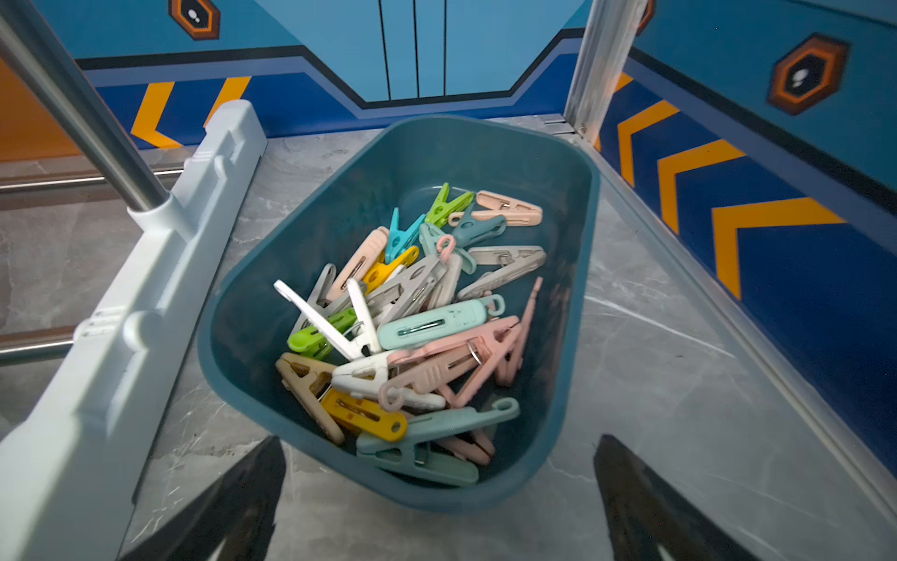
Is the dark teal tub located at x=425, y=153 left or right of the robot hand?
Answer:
Left.
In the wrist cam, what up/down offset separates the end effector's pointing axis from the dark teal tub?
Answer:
52 mm up.
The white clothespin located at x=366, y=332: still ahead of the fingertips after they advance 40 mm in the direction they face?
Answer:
Yep.
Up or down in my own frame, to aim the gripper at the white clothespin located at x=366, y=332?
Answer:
Down.
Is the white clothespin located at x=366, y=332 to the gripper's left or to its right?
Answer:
Left.
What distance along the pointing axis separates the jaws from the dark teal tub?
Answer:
Approximately 240 mm.
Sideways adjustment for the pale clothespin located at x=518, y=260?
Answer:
57 mm to the right.
